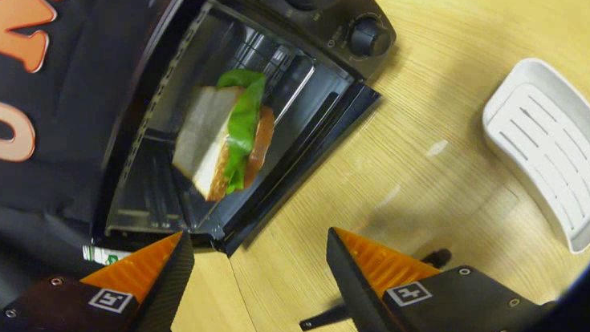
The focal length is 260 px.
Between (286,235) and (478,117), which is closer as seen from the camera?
(478,117)

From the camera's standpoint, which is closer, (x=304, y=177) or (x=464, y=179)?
(x=464, y=179)

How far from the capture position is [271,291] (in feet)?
0.902

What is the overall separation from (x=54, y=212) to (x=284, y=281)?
1015 millimetres

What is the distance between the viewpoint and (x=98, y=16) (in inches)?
14.19

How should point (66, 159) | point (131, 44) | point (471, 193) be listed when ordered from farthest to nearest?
point (66, 159) → point (131, 44) → point (471, 193)

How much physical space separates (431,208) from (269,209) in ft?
0.496

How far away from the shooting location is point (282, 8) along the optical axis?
12.2cm

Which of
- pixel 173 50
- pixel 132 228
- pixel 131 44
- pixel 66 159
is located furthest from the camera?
pixel 66 159

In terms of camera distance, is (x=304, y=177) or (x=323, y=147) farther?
(x=304, y=177)

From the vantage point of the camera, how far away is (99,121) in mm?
573

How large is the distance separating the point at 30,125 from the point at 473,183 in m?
0.920

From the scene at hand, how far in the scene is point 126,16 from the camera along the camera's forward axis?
399 mm

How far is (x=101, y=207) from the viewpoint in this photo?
0.577 ft

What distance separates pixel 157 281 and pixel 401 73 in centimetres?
25.1

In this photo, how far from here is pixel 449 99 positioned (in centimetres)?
18.7

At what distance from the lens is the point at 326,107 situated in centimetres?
22.3

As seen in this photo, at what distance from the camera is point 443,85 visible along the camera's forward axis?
0.191m

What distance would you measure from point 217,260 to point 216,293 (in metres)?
0.065

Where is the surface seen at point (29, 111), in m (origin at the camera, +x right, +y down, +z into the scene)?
(-0.703, -0.134, 0.415)

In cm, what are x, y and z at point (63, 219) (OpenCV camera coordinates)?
(-89.2, 29.8, 72.6)

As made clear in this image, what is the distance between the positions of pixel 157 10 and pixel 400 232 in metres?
0.642

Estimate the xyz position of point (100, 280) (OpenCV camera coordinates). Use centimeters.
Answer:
(-7.6, 6.0, 7.7)
